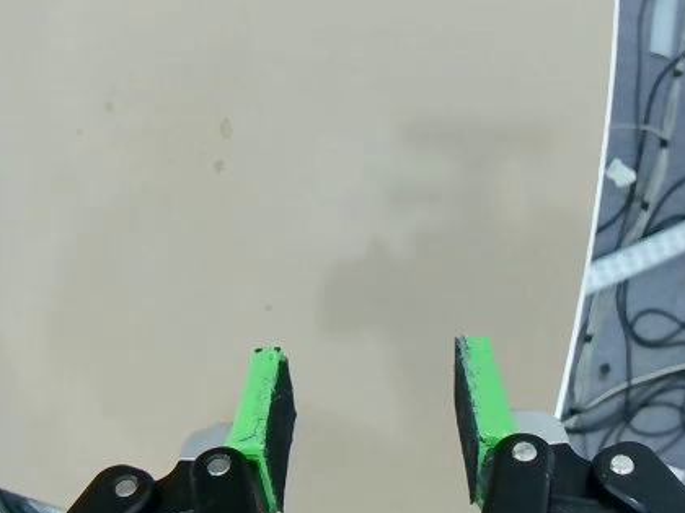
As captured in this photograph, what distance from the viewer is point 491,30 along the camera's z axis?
1.055 feet

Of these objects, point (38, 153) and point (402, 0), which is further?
point (38, 153)

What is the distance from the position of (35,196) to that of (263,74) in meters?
0.172

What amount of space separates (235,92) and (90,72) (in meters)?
0.099

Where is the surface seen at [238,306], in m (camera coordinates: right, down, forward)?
(-0.063, 0.031, 0.357)

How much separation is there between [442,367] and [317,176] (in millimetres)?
139

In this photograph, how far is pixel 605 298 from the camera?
1.196m

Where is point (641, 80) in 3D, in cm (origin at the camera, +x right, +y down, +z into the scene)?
(64.0, -37.7, 111.7)

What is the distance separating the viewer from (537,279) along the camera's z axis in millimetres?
344

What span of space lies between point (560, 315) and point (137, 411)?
0.281m

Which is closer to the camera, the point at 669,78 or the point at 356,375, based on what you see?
the point at 356,375

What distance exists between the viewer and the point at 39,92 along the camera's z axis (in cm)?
34.3

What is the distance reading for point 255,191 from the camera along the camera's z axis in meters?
0.345

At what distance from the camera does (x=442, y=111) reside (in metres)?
0.331

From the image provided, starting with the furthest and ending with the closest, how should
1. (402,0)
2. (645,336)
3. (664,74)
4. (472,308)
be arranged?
(645,336) → (664,74) → (472,308) → (402,0)

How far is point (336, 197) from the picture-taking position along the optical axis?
1.125 feet

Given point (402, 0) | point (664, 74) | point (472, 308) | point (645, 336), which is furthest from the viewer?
point (645, 336)

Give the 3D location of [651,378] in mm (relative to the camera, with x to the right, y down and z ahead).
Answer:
(709, 286, 1215)

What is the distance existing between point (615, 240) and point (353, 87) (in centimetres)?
103.0

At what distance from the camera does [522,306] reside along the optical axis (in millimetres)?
348

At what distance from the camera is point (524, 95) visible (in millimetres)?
327

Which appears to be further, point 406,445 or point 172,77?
point 406,445

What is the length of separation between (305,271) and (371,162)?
7.5cm
